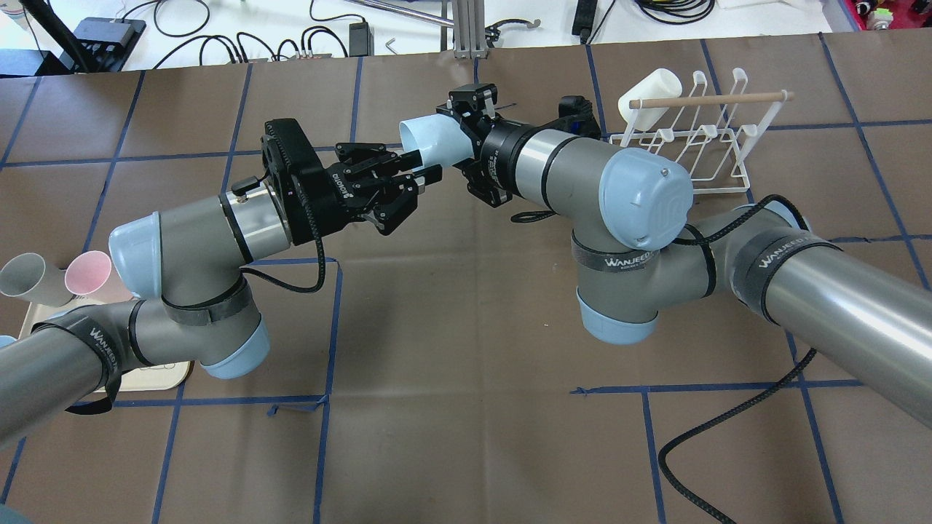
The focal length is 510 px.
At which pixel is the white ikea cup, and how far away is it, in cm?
(659, 83), 81.7 cm
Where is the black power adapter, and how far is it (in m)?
(361, 39), 1.202 m
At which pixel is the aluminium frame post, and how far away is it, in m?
(469, 15), 0.971 m
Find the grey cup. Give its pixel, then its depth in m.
(26, 276), 0.859 m
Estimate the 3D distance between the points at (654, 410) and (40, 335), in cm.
75.1
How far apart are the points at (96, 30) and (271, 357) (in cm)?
102.7
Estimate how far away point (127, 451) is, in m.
0.776
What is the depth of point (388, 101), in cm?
103.9
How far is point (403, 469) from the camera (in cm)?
74.6
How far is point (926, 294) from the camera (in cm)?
33.0
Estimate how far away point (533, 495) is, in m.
0.719
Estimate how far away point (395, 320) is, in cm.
84.2
